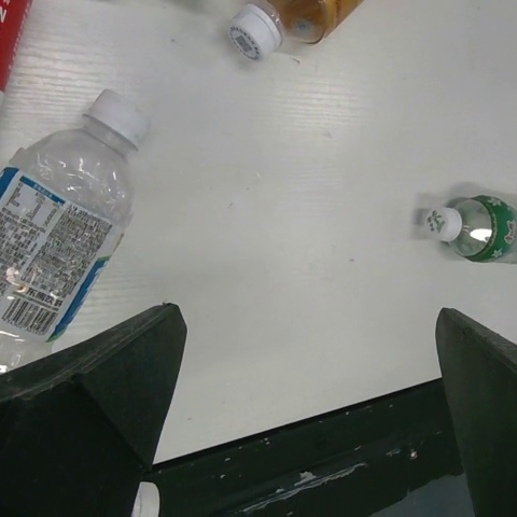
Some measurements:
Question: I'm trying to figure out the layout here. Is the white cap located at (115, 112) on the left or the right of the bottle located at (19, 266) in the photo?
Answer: right

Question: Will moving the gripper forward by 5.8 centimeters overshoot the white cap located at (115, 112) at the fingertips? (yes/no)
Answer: No.

